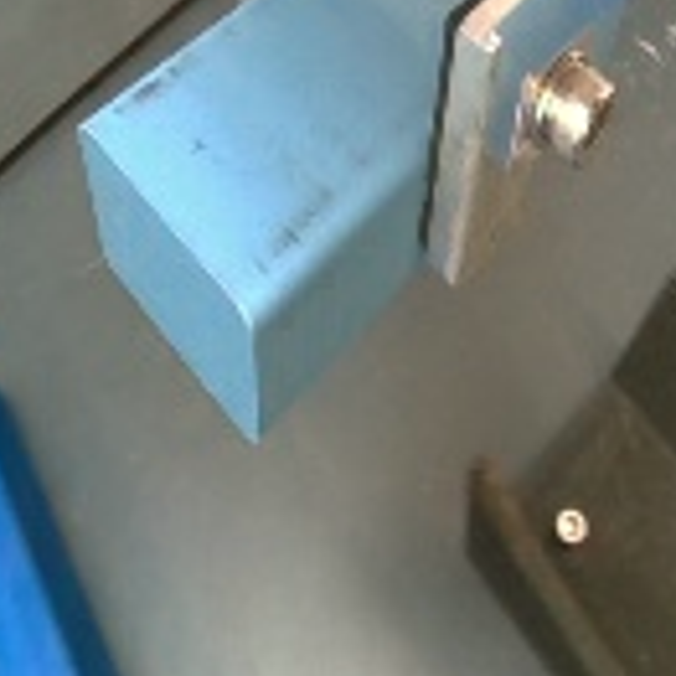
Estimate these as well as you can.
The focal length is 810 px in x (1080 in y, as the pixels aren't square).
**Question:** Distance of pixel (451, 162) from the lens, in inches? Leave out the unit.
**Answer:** 4.9

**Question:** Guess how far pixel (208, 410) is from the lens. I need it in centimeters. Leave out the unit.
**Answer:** 34.2

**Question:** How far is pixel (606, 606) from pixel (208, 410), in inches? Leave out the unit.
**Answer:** 6.5

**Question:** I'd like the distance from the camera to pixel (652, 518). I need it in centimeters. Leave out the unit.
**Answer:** 29.8

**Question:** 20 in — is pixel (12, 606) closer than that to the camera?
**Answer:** yes

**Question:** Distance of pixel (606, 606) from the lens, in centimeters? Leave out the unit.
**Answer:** 29.0

